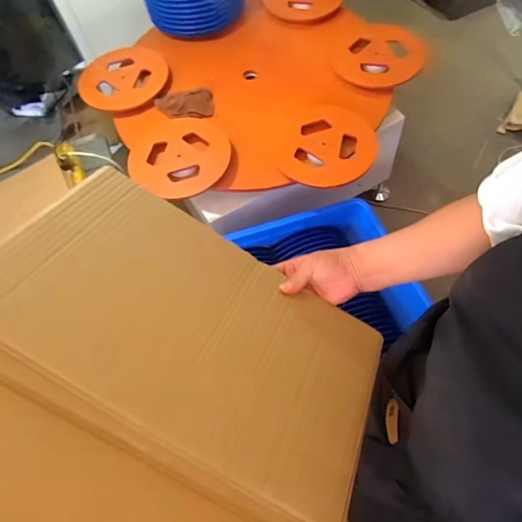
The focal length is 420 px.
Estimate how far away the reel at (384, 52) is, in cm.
125.1
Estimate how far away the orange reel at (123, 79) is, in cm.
127.5
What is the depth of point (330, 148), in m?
1.101
